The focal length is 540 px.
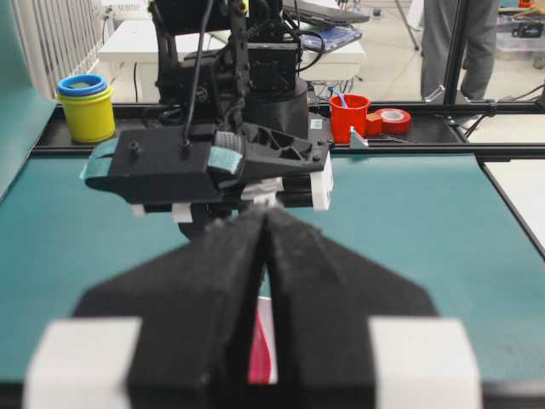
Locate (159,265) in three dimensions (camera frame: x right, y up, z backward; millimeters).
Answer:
(-14, -9, -75)

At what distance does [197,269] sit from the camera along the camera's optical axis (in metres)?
0.073

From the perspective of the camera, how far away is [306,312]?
0.063m

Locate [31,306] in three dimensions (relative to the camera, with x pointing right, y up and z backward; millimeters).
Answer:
(-233, -106, -545)

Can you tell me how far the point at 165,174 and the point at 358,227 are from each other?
0.386m

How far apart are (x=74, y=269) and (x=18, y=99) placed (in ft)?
1.167

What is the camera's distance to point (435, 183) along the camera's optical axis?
0.746 metres

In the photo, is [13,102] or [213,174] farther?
[13,102]

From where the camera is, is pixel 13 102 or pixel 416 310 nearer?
pixel 416 310

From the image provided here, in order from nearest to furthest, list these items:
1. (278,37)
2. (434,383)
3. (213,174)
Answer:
1. (434,383)
2. (213,174)
3. (278,37)

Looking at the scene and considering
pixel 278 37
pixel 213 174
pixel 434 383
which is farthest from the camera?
pixel 278 37

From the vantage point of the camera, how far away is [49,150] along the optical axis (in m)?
0.815

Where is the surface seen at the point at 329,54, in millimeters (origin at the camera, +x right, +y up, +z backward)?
(164, 360, -1326)

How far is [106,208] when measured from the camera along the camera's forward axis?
0.694 meters

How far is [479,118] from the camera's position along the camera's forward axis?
996 millimetres

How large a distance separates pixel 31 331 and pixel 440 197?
0.514 m

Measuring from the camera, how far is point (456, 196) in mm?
718

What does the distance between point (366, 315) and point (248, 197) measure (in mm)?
311

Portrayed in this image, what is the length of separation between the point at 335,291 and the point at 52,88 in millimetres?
1040

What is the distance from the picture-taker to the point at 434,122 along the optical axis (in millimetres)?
936

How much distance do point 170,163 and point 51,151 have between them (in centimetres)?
56.5

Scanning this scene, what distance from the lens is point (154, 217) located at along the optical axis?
26.58 inches
